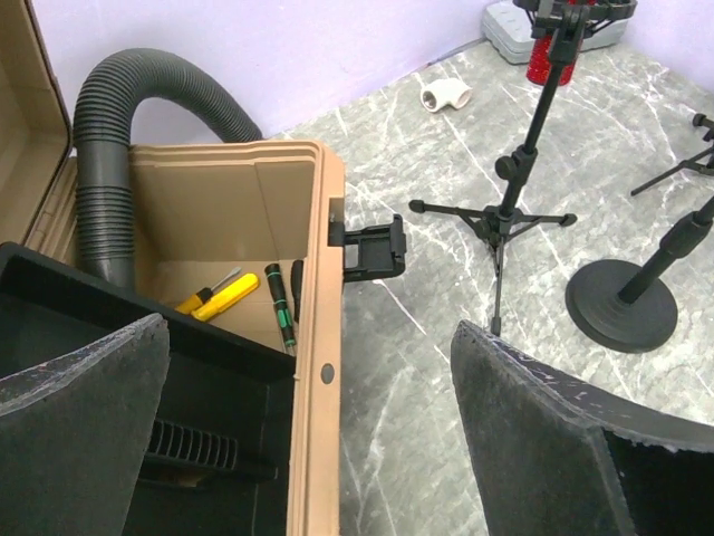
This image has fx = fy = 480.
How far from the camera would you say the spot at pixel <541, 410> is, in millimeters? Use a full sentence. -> The distance from the camera to the spot at pixel <541, 410> is 87 mm.
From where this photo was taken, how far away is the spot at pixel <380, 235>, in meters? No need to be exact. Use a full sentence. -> From the lens, the spot at pixel <380, 235> is about 0.42 m away.
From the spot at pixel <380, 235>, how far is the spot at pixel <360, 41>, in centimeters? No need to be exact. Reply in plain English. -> Straight-line distance, the spot at pixel <380, 235> to the spot at pixel <360, 41>: 40 cm.
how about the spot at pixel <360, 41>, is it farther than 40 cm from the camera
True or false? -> true
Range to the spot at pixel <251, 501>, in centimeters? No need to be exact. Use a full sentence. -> From where the picture was taken, the spot at pixel <251, 501> is about 40 cm away.
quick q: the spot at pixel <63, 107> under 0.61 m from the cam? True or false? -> true
